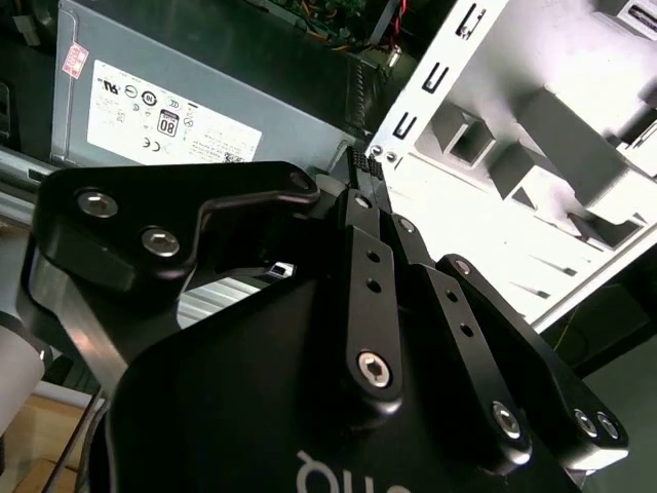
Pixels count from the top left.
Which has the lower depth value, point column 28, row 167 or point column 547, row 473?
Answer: point column 547, row 473
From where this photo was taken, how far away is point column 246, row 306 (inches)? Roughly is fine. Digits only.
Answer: 3
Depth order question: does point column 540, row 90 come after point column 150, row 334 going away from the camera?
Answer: yes
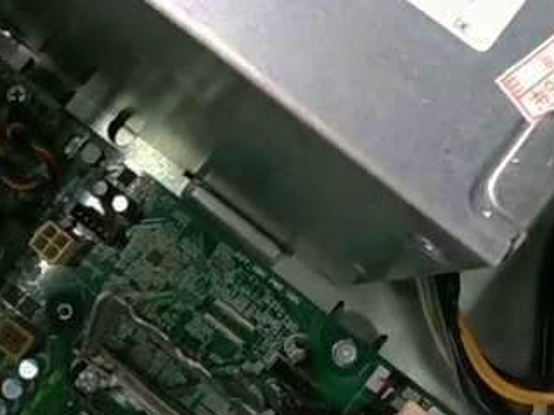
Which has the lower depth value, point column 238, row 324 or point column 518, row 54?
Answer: point column 518, row 54
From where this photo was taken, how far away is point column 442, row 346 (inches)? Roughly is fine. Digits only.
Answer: 8
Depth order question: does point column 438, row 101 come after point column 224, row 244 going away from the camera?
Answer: no
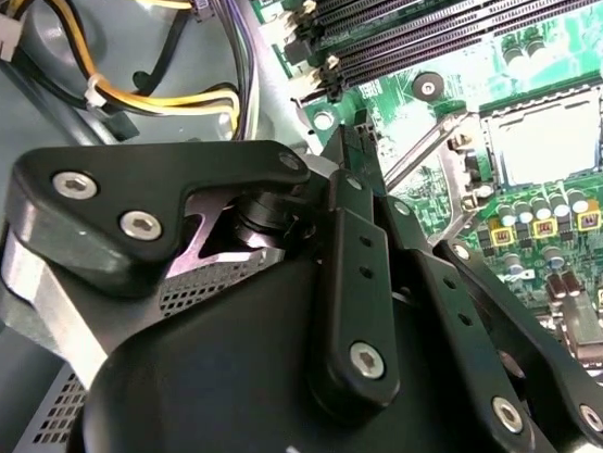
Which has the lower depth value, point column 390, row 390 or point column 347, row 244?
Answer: point column 390, row 390
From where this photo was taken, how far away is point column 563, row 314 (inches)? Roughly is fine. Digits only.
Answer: 9
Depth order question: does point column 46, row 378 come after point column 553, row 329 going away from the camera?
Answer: no
